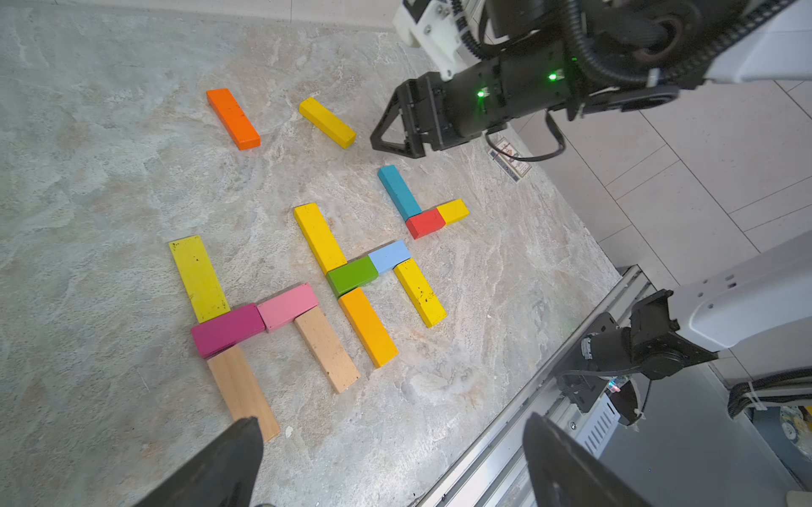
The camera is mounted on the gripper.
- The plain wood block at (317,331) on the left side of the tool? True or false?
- True.
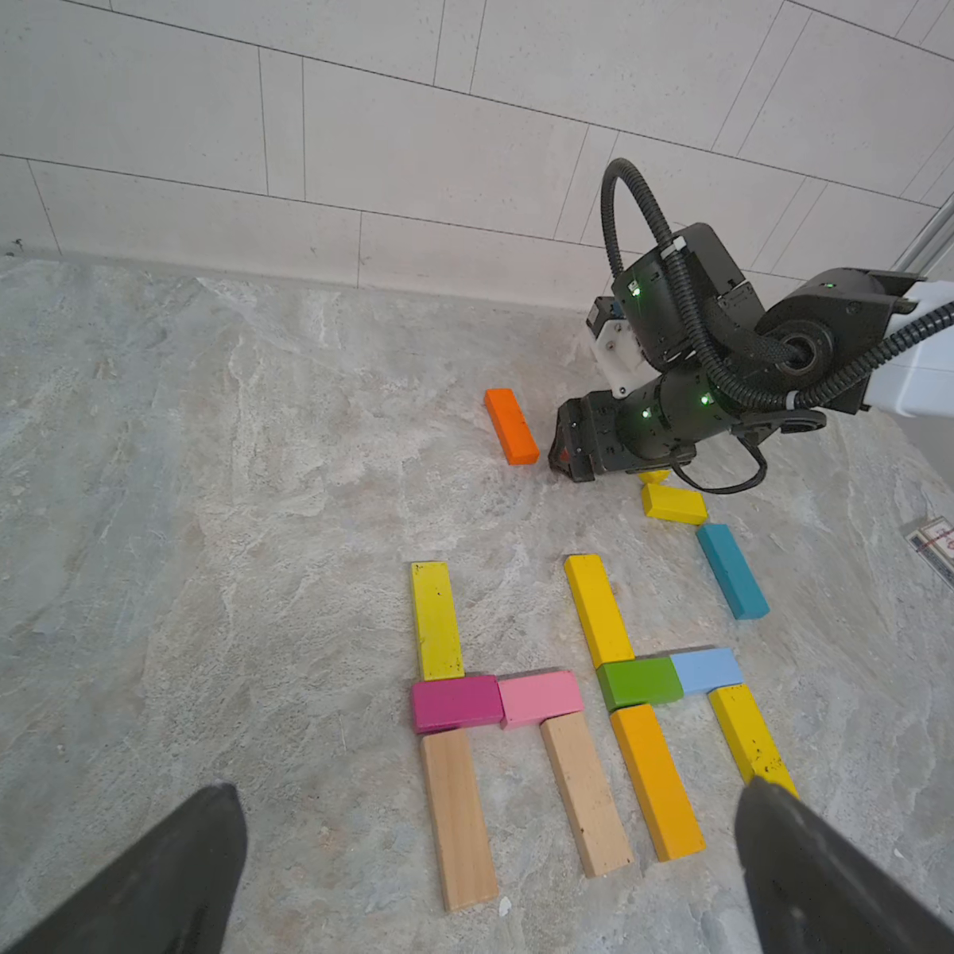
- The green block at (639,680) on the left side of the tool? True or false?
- False.
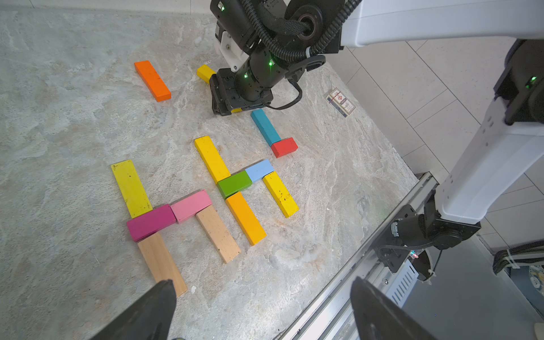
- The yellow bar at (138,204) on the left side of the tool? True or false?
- True.
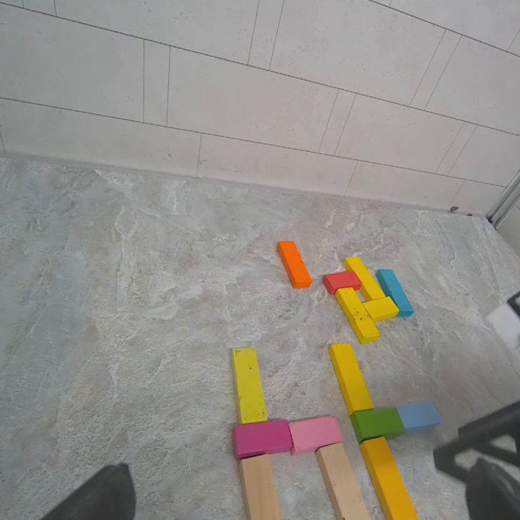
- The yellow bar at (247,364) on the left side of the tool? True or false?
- True.
